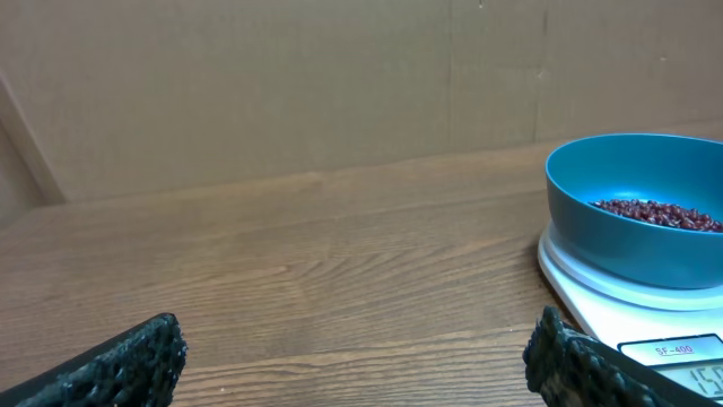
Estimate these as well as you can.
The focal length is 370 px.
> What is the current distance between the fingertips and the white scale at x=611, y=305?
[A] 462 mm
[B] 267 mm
[B] 267 mm
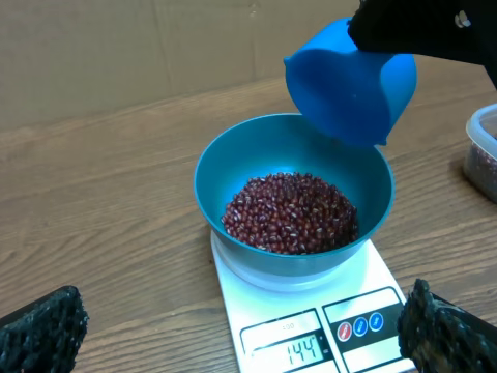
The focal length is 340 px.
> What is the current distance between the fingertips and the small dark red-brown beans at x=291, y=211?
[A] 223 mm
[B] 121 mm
[A] 223 mm
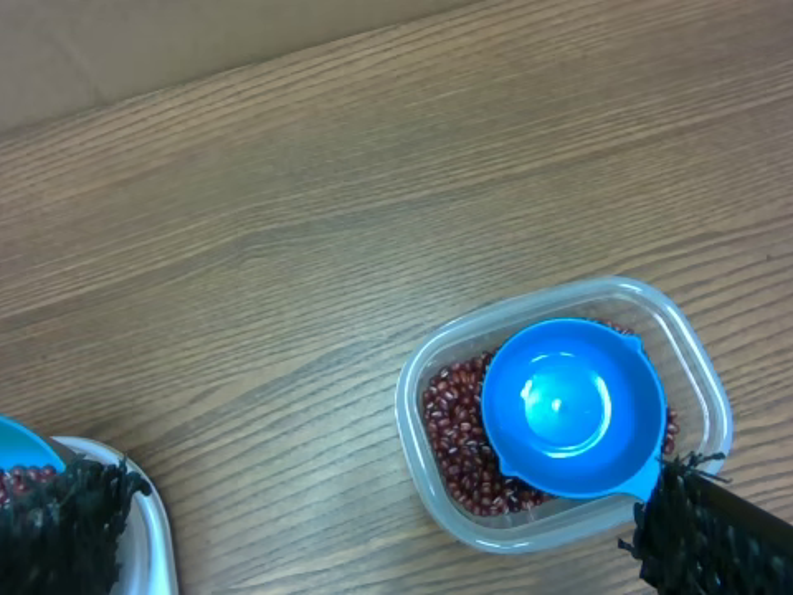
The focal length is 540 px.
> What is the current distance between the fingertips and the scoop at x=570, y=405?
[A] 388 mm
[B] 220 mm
[B] 220 mm
